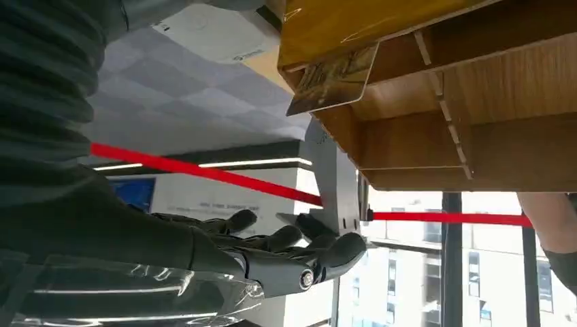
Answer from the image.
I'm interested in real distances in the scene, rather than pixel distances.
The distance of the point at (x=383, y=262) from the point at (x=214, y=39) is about 3.79 meters.
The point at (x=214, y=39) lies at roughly 0.26 meters from the camera.
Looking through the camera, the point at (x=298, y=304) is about 3.18 meters away.
